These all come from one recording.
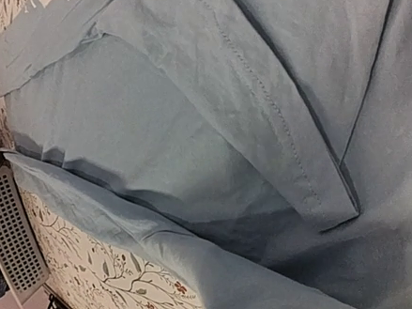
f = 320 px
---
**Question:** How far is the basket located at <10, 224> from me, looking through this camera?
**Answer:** 22.6 in

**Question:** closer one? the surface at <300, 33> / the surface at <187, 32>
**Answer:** The surface at <300, 33>

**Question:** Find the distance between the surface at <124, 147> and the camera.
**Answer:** 10.1 in

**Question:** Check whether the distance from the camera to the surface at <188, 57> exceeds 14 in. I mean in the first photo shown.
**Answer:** No

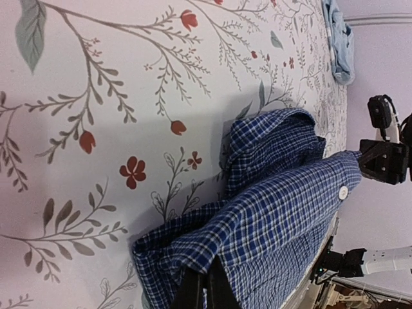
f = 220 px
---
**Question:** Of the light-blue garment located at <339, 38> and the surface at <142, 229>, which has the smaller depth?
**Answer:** The surface at <142, 229>

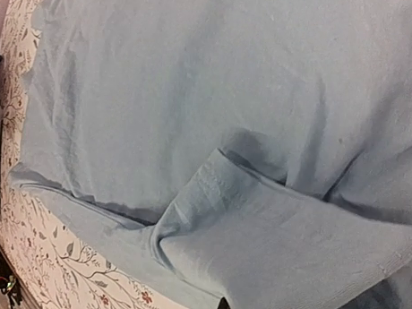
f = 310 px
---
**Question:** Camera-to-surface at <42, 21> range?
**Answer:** 17.0 in

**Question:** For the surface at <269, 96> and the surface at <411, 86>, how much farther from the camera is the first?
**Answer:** 2.2 in

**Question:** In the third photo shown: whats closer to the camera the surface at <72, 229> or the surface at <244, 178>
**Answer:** The surface at <244, 178>

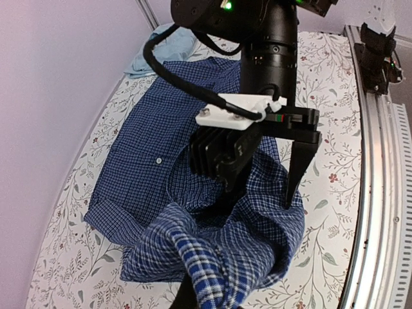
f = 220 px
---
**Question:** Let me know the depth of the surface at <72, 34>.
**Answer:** 19.2 in

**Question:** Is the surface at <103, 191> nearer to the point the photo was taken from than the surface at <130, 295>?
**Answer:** No

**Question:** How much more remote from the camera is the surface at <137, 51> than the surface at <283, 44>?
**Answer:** 22.8 in

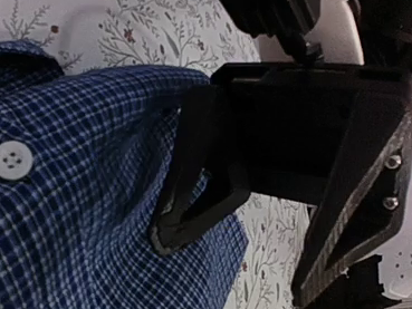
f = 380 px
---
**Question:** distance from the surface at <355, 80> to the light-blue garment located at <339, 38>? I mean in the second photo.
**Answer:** 10.8 in

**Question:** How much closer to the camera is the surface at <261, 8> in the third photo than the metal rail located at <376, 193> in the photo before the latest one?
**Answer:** 4.7 in

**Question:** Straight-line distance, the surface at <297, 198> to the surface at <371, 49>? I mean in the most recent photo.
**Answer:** 3.8 in

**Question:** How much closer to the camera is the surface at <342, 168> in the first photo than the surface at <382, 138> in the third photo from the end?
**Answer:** 0.9 in

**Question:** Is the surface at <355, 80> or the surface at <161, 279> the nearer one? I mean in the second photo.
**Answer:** The surface at <161, 279>

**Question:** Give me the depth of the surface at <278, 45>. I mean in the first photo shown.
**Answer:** 5.5 in

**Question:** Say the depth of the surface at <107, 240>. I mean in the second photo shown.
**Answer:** 4.2 in

